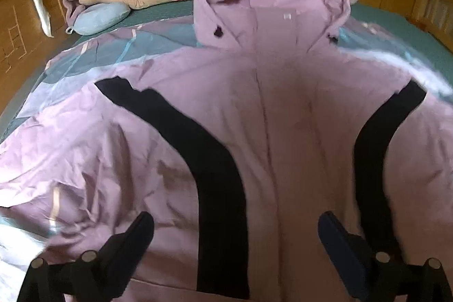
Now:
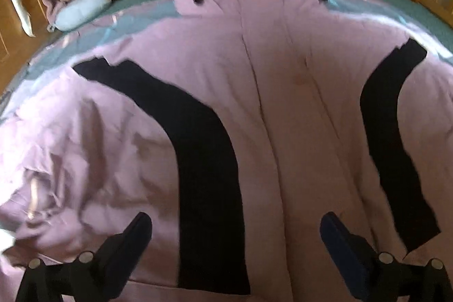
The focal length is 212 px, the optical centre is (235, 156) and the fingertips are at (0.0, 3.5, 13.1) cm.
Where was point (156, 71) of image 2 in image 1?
[177, 104]
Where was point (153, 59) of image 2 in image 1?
[175, 91]
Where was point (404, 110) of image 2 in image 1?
[392, 155]
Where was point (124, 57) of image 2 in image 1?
[147, 84]
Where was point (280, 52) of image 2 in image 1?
[289, 94]
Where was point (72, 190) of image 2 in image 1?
[105, 209]
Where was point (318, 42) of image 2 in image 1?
[324, 85]
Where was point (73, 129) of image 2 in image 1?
[103, 152]
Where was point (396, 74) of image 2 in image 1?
[391, 119]
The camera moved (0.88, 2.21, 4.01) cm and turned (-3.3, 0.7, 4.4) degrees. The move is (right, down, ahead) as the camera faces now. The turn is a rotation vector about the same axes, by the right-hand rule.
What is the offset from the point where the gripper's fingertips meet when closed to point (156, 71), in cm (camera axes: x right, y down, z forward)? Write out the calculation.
Match in image 1: (177, 104)
Lens distortion: too large to triangulate
Depth ≈ 22.6 cm
Right of the camera ≈ -9.4 cm
Down from the camera ≈ -10.1 cm
Offset = (right, down, depth) − fingertips = (-9.4, -10.1, 22.6) − (0.0, 3.5, 13.1) = (-9.4, -13.6, 9.5) cm
Would closing now pinch that exact spot? no
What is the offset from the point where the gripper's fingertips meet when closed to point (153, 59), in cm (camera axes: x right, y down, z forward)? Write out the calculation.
Match in image 1: (175, 91)
Lens distortion: too large to triangulate
Depth ≈ 23.9 cm
Right of the camera ≈ -10.6 cm
Down from the camera ≈ -12.5 cm
Offset = (right, down, depth) − fingertips = (-10.6, -12.5, 23.9) − (0.0, 3.5, 13.1) = (-10.6, -16.0, 10.8) cm
Would closing now pinch that exact spot? no
